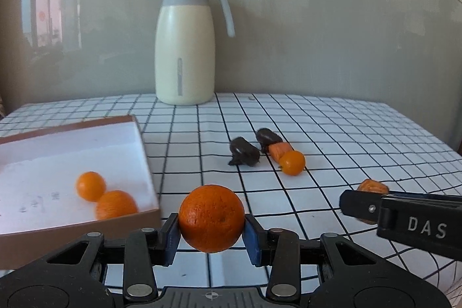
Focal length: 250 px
Operator: Suppose a depth sensor read the orange chunk as exactly as far away as the round mandarin near (211, 218), and the reading for the round mandarin near (211, 218) was accurate. Was the reading for the orange chunk too low or too high?
Robot: too low
Operator: If the round mandarin near (211, 218) were put where the orange chunk is and the orange chunk where the round mandarin near (211, 218) is, would the orange chunk be moving toward the camera?
Robot: yes
